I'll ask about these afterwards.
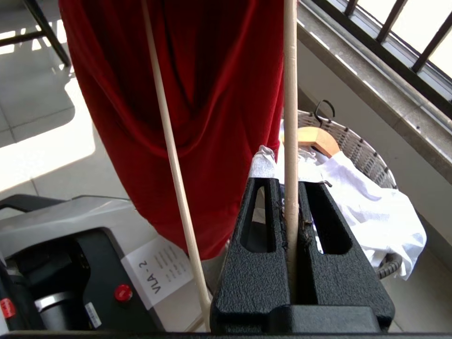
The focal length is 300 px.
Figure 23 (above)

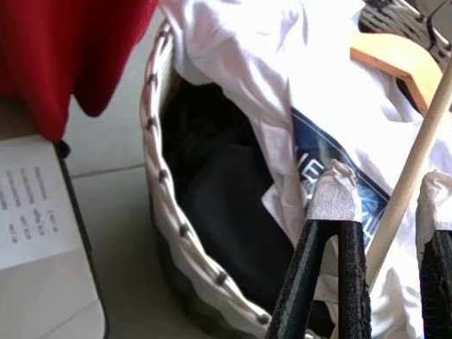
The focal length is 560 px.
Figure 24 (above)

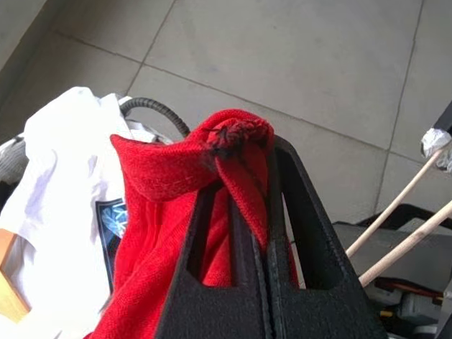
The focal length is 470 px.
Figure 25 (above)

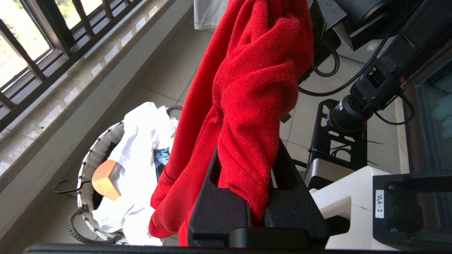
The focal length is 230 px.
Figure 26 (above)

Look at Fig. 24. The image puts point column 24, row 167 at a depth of 49.0 centimeters.
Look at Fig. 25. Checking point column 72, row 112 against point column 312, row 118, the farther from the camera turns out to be point column 312, row 118.
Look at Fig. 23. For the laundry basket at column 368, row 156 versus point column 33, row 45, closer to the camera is the laundry basket at column 368, row 156.
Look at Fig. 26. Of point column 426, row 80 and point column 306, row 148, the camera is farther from point column 426, row 80.
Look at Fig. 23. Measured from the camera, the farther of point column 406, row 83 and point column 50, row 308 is point column 406, row 83.
